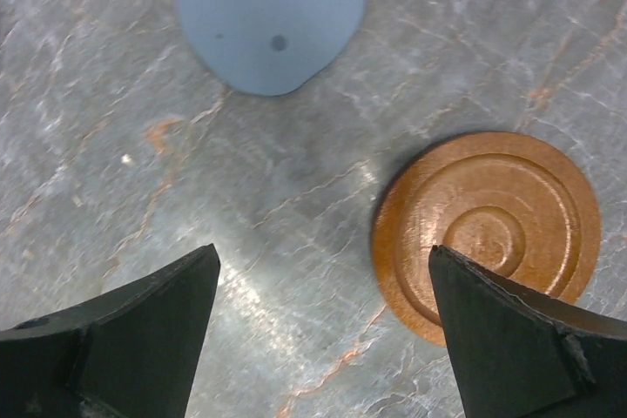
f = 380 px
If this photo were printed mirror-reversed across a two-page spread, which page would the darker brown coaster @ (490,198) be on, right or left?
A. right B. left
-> B
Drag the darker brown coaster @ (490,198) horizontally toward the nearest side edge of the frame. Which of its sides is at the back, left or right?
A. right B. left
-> B
